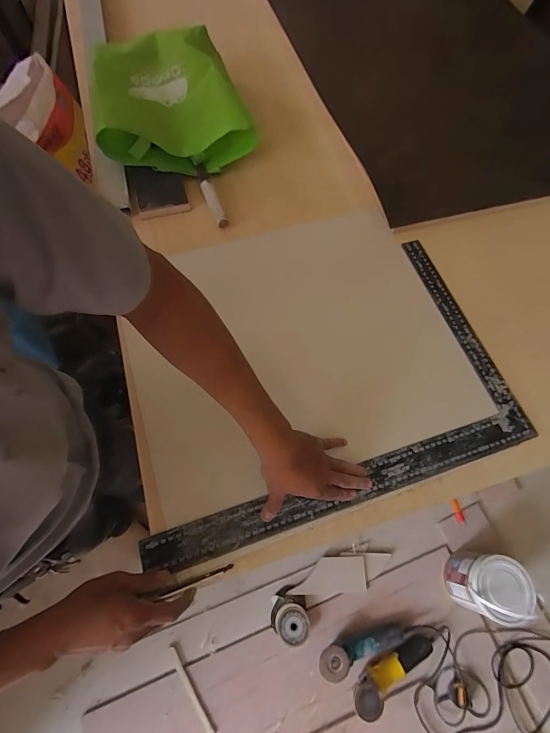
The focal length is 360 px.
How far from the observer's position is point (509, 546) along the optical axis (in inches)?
49.22

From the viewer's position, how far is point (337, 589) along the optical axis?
1.160m

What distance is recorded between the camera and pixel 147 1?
116.3 cm

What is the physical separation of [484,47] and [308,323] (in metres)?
1.104

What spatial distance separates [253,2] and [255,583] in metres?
1.713

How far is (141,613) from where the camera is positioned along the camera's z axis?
0.388 meters

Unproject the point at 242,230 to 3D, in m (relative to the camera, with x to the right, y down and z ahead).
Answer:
(-0.062, -0.262, 0.700)

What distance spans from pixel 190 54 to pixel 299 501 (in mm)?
887

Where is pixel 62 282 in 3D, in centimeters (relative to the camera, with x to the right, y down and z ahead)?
(-14.8, -5.8, 25.5)

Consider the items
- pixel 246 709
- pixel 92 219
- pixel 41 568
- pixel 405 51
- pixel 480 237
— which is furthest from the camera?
pixel 405 51

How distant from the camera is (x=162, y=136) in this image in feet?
2.183

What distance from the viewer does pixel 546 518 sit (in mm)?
1289

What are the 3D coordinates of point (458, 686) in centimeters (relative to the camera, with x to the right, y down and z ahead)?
(54.0, 94.4, 107.4)

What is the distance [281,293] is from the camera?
2.121 feet

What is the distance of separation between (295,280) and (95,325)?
0.942 metres

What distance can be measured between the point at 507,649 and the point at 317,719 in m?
0.609

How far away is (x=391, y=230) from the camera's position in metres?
0.700

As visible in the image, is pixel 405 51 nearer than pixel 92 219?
No

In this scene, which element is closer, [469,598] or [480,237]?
[480,237]

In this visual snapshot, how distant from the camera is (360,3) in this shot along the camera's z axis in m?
1.196

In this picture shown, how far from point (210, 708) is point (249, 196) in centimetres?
134.9

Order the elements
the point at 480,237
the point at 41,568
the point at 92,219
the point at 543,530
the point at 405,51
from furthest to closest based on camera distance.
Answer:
the point at 543,530 → the point at 405,51 → the point at 480,237 → the point at 41,568 → the point at 92,219

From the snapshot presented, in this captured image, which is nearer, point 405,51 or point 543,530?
point 405,51
